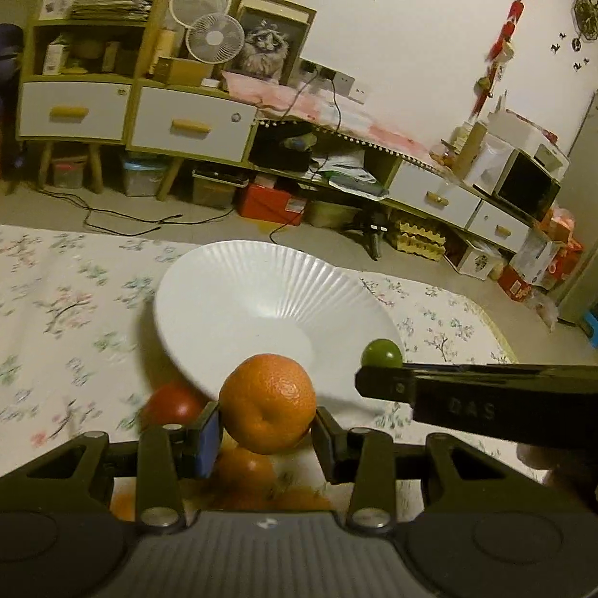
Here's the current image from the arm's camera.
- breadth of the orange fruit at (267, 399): 4.0 cm
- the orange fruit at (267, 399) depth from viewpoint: 13.4 cm
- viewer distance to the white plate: 31.6 cm
